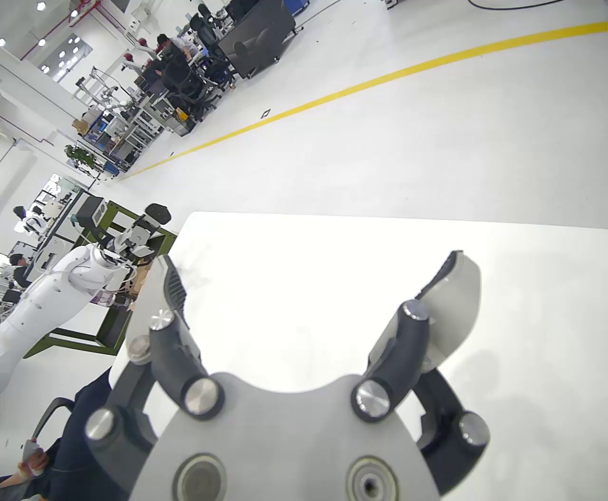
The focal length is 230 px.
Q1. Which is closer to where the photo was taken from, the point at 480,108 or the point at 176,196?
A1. The point at 480,108

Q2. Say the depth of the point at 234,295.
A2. Approximately 0.5 m

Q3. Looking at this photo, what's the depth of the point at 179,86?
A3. Approximately 2.7 m

